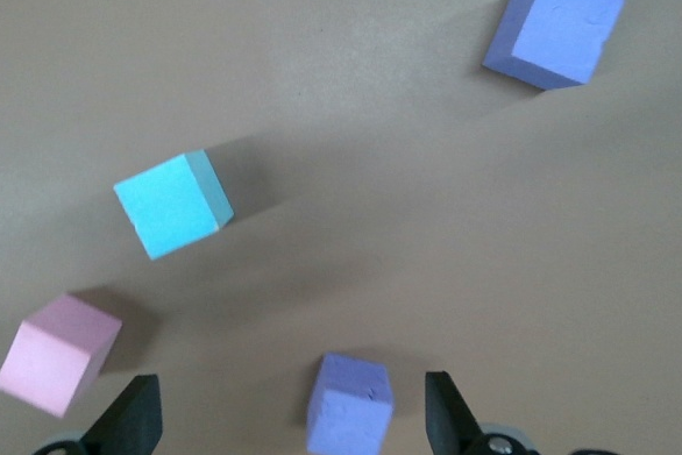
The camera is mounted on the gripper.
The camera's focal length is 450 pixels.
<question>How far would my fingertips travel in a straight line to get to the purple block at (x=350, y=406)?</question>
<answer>Looks like 22.8 cm.</answer>
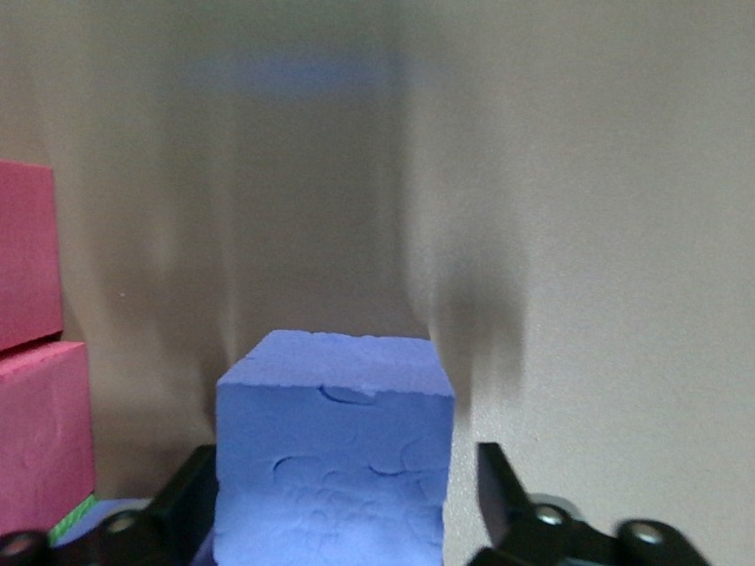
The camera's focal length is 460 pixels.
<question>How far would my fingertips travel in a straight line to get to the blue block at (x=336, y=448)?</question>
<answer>Looks like 5.2 cm.</answer>
